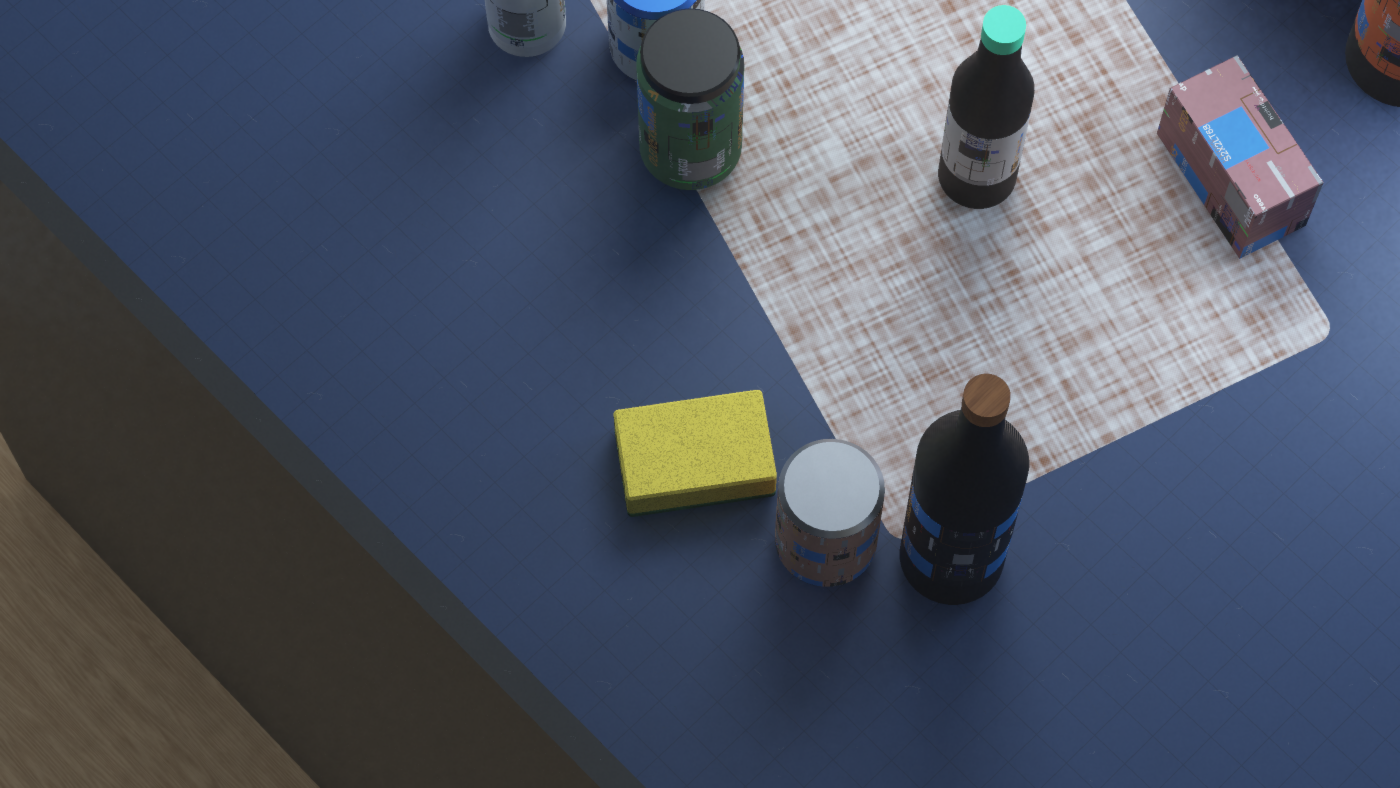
Input: What depth does the camera see the sponge at (695, 453) at? Measure in feet.
Output: About 7.5 feet.
Input: What's the camera depth reading for the can at (828, 512)? Measure in feet.
Output: About 7.2 feet.
Input: the camera and the jar at (690, 99) less than 20 feet apart? (yes/no)
Output: Yes.
Input: Give me the range from the camera to the bottle at (988, 115). Measure in feet.
Output: About 7.4 feet.
Input: distance camera point (858, 504)
Measure in feet.
Output: About 7.2 feet.
Input: Estimate how far from the lens point (654, 348) is. Measure in feet.
Output: About 7.7 feet.
